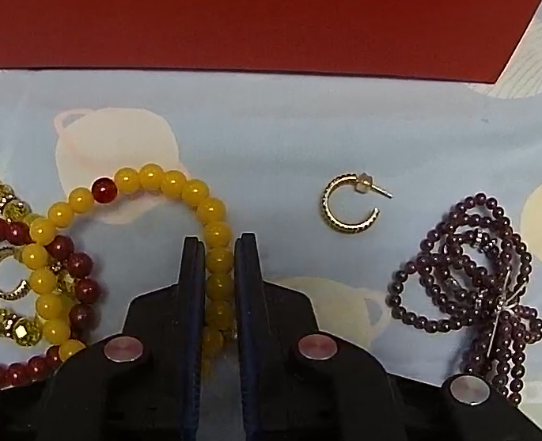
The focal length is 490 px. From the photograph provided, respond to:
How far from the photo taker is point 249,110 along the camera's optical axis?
15.4cm

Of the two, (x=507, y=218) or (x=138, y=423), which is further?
(x=507, y=218)

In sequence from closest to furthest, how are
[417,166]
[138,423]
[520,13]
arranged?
[138,423] < [520,13] < [417,166]

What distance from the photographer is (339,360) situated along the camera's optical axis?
80 mm

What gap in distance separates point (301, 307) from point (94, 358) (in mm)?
41

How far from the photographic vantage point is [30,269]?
0.132m

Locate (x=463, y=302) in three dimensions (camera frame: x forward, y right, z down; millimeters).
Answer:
(130, 54, 25)

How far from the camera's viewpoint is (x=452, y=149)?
146 mm

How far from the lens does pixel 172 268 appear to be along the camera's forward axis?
0.141 meters

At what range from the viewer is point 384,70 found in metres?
0.151

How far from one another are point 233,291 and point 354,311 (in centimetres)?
3.4

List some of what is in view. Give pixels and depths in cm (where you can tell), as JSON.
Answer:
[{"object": "red box", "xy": [203, 28], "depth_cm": 13.7}, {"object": "yellow bead bracelet", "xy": [171, 191]}]

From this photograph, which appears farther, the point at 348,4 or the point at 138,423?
the point at 348,4

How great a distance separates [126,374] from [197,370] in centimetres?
1.3

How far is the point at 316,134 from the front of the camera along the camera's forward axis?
150mm

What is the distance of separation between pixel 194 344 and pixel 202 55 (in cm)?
9.9

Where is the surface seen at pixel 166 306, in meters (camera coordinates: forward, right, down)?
(0.096, -0.020, 0.017)

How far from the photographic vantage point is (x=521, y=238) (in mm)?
134
